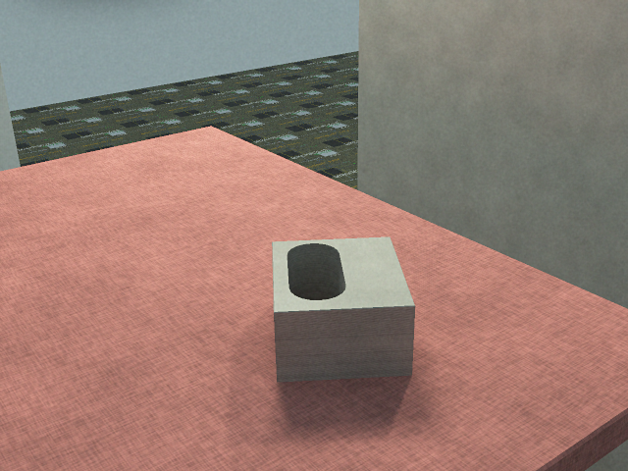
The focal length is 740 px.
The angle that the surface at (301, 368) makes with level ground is 90 degrees.
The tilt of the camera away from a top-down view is 65 degrees.
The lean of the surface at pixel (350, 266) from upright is 90 degrees.
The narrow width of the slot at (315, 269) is 4 cm.
